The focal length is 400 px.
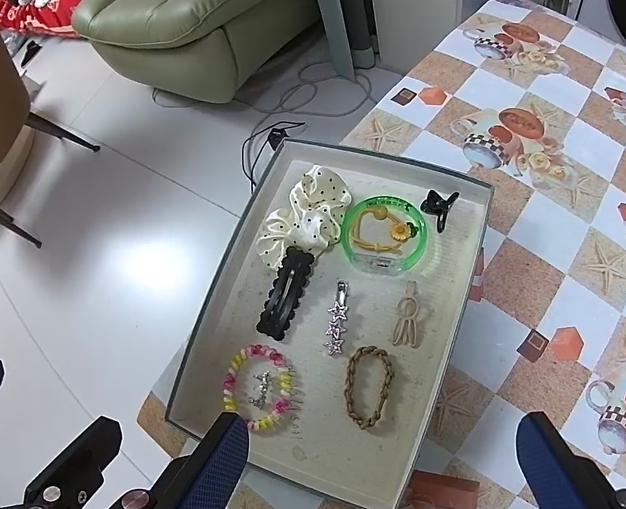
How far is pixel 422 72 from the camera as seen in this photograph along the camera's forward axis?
433 mm

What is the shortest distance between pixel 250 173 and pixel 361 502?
39.93 inches

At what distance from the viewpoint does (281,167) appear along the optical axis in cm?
40.1

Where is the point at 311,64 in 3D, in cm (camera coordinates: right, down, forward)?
(-3.0, -66.2, 128.0)

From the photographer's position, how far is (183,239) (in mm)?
1134

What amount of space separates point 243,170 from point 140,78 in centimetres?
60.0

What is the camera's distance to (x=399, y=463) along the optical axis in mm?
281

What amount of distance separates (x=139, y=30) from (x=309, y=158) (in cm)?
92.0

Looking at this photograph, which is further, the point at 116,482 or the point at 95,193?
the point at 95,193

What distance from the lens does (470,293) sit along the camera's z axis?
32.3 cm

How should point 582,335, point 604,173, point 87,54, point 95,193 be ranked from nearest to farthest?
point 582,335 < point 604,173 < point 95,193 < point 87,54

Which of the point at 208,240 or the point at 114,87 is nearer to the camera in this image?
the point at 208,240

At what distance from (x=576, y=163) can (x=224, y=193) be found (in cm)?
97.0

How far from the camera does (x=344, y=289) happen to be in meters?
0.343

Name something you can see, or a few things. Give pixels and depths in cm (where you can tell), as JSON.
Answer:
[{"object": "jewelry tray", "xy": [449, 335]}, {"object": "tablecloth", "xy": [617, 273], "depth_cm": 29.2}]

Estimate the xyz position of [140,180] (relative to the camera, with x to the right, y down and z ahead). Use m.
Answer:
(-0.601, -0.269, 1.282)

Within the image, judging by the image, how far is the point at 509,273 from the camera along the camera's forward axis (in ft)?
1.049

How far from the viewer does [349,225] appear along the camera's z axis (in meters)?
0.357
